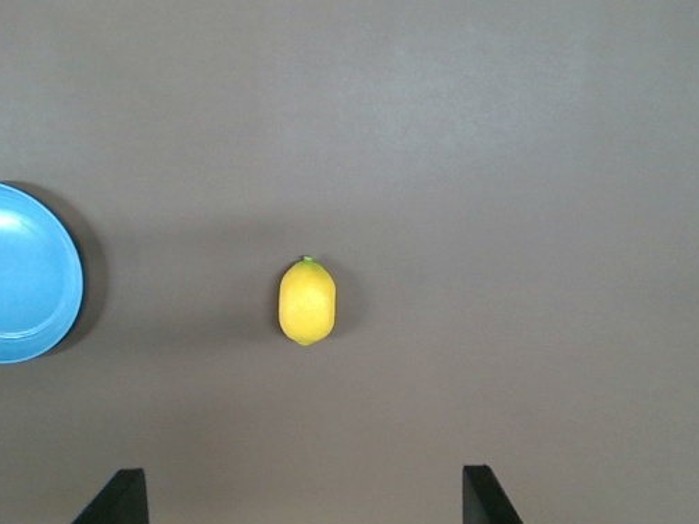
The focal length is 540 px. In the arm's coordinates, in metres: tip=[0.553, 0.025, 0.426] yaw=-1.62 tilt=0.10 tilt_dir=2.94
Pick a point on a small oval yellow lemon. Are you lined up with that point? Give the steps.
Small oval yellow lemon: at (305, 284)
Going straight down, the gripper lands at: (333, 250)
Gap right in the picture ≈ -0.027 m
Gap up in the picture ≈ -0.023 m
Picture right, in the arm's axes = (cos(yaw), sin(yaw)) = (cos(-1.62), sin(-1.62)) = (-0.049, -0.999)
Picture up, in the arm's axes = (-sin(yaw), cos(yaw)) = (0.999, -0.049)
Move = gap right × picture right + gap up × picture up = -0.027 × (-0.049, -0.999) + (-0.023) × (0.999, -0.049) = (-0.022, 0.028) m
New position = tip + move = (0.553, 0.025) + (-0.022, 0.028) = (0.531, 0.053) m
Distance to move = √((-0.022)² + 0.028²) = 0.036 m
Lined up (within 0.02 m)? 0.036 ≥ 0.02, so no
